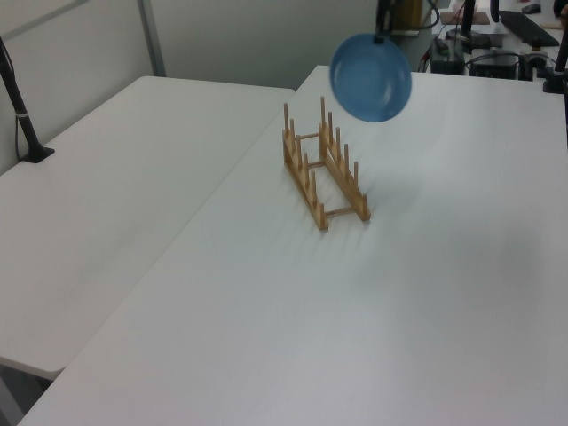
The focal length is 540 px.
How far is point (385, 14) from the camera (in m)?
1.090
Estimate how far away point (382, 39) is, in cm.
117.9
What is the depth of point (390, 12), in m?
1.086
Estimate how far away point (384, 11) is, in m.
1.083
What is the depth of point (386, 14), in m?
1.090
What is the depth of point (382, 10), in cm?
108.8
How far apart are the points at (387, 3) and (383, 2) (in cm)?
0.7
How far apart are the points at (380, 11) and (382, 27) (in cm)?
4.2
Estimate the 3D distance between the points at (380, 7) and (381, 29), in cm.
4.7
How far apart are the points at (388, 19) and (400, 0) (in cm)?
4.3
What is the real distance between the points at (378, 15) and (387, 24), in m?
0.040
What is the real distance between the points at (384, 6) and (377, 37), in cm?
10.3
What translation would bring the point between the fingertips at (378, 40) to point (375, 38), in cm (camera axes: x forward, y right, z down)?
-1.4, -0.8, 0.1
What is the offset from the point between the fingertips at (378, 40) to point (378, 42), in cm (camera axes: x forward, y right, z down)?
-1.5, -0.3, 0.9
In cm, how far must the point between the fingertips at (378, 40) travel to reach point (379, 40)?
1.8
